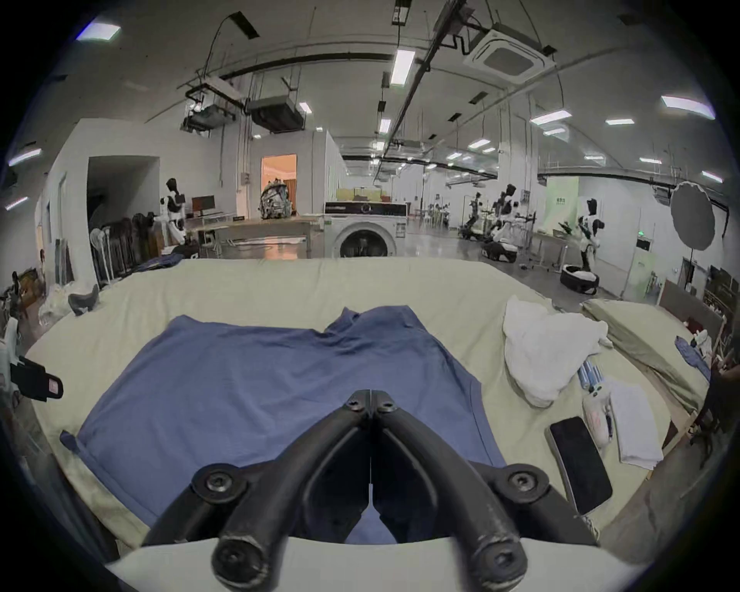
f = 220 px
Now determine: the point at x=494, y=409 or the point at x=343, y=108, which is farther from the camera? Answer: the point at x=343, y=108
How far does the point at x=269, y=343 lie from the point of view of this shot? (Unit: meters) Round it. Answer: 0.4 m
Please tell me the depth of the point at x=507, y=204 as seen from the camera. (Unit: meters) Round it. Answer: 3.4 m
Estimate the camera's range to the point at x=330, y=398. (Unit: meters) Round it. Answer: 0.3 m
